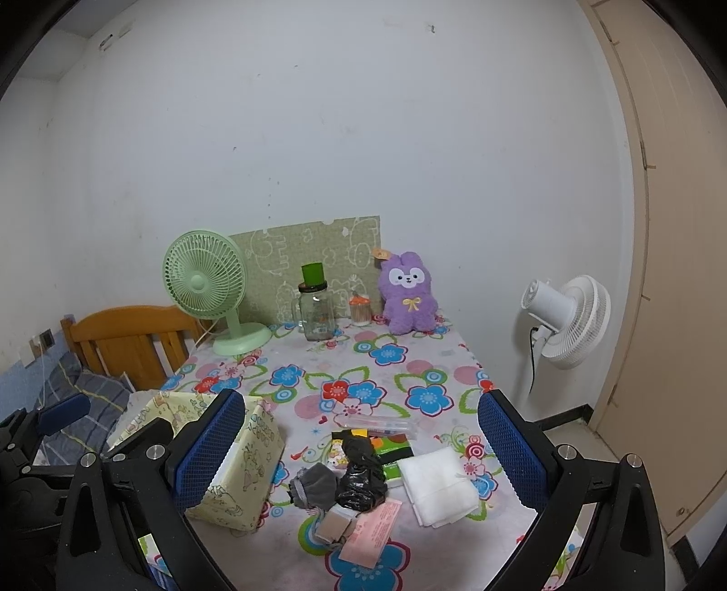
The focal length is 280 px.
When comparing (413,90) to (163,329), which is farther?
(163,329)

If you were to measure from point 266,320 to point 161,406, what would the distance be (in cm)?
51.1

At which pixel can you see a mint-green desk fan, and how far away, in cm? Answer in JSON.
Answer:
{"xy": [206, 290], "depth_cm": 55.2}

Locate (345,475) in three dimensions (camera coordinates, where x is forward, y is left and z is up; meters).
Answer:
(0.265, 0.017, -0.177)

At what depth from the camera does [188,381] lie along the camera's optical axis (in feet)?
1.81

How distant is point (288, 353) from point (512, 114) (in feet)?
3.10

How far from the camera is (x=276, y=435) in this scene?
345 mm

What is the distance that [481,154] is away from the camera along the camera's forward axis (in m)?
0.66

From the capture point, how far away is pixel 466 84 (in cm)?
57.4

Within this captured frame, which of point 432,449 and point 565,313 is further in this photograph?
point 565,313

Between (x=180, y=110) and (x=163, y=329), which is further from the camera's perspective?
(x=163, y=329)

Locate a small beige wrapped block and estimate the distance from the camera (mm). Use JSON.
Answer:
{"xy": [333, 523], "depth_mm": 236}

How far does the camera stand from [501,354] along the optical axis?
0.89 metres

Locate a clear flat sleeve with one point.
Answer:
(385, 422)

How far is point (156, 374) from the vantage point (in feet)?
2.83

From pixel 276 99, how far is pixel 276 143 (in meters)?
0.14

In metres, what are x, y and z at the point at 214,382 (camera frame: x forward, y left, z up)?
(0.545, 0.323, -0.157)

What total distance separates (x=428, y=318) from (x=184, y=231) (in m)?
0.76

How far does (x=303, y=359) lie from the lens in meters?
0.61

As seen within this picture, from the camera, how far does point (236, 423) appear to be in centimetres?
9.8
